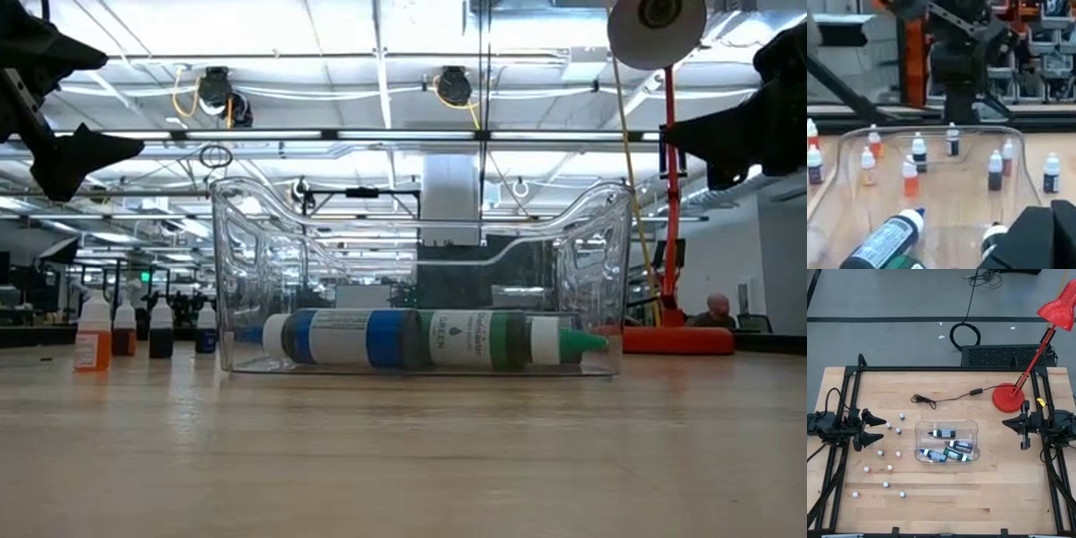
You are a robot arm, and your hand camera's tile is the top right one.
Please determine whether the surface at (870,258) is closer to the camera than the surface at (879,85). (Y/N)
Y
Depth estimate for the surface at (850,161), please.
637 mm from the camera.
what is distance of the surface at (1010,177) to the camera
It's 562 mm away.
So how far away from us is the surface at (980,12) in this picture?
588 mm, roughly.
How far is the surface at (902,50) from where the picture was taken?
I'd estimate 2571 mm.
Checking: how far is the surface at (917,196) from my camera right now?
Looks like 524 mm.
